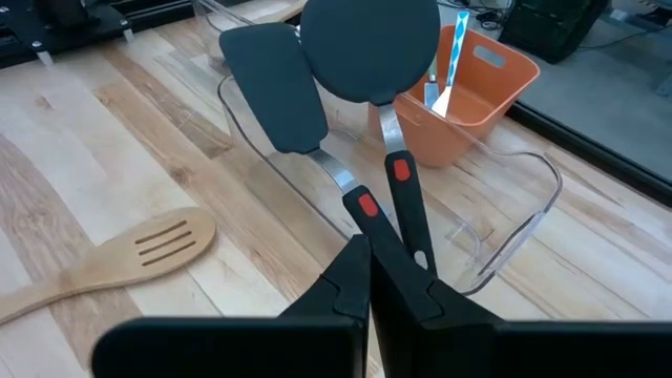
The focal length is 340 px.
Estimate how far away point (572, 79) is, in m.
2.356
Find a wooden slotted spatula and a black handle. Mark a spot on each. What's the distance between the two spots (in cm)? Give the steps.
Wooden slotted spatula: at (169, 239), depth ≈ 30.1 cm
Black handle: at (400, 162), depth ≈ 30.8 cm
Gap across the image ≈ 21.6 cm
Depth gap = 30.8 - 30.1 = 0.7 cm
Distance = √(gap across the image² + depth gap²) = √(21.6² + 0.7²) = 21.6 cm
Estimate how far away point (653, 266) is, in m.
0.351
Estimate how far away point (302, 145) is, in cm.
31.3
